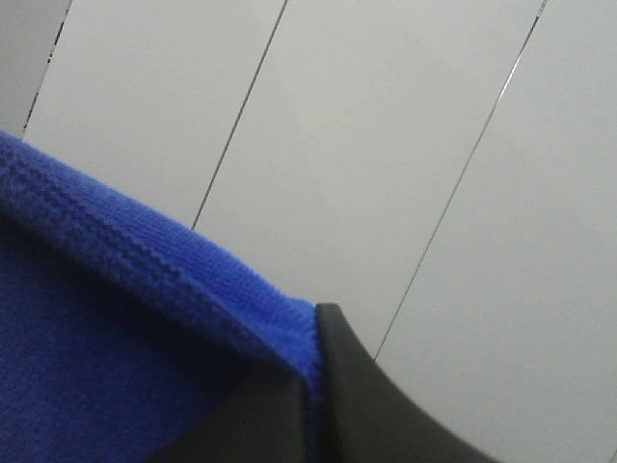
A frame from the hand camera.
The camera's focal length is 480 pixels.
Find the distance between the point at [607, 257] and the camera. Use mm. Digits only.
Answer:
603
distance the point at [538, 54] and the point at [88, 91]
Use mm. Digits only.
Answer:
561
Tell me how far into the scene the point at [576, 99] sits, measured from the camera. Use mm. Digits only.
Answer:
593
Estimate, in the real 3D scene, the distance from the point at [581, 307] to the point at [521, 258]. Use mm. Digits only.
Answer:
97
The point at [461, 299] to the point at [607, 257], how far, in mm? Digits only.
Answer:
185
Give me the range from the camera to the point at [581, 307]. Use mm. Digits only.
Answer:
608
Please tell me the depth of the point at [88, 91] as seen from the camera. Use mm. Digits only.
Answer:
619
